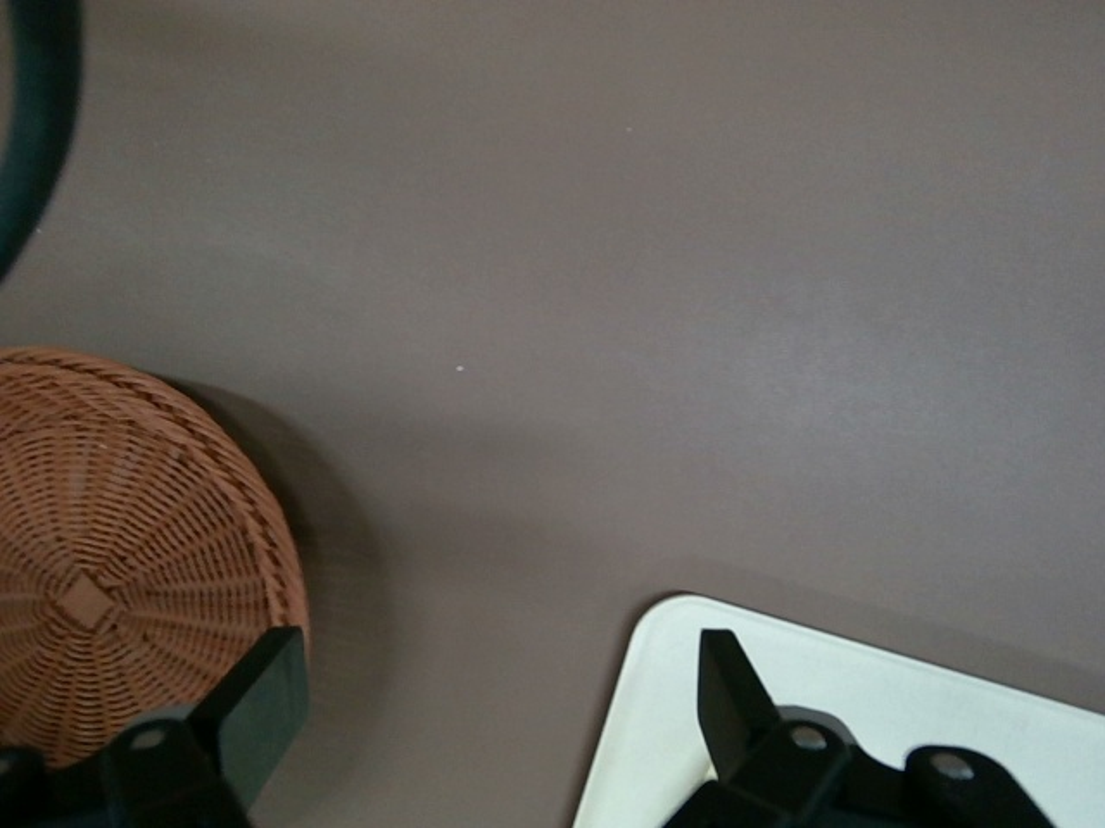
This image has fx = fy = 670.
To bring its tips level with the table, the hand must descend 227 mm.
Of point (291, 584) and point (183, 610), point (291, 584) is higher.
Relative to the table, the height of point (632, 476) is 0 mm.
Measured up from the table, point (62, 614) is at 17 mm.
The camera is 387 mm above the table.
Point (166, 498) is 16 mm above the table.
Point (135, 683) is 16 mm above the table.
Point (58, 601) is 17 mm above the table.
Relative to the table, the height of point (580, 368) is 0 mm.
